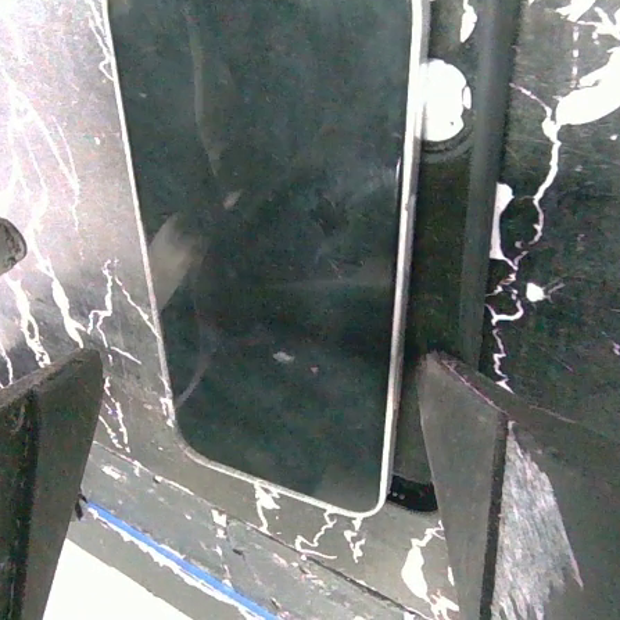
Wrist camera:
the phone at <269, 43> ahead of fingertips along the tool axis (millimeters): 37
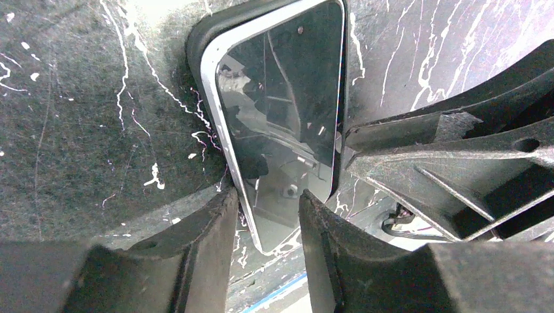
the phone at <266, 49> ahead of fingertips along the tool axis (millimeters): 21
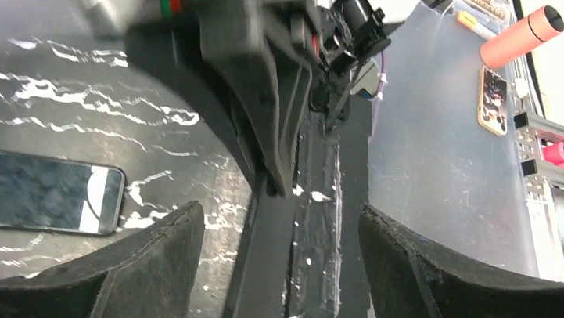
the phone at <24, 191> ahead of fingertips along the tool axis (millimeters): 110
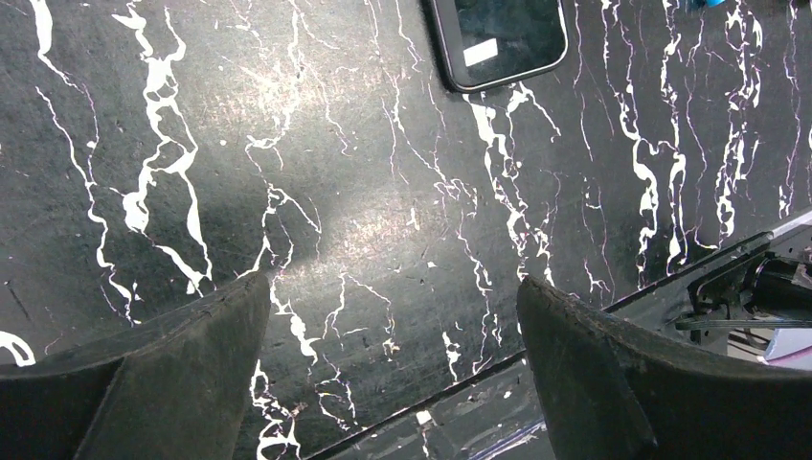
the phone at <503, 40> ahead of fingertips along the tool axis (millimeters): 187
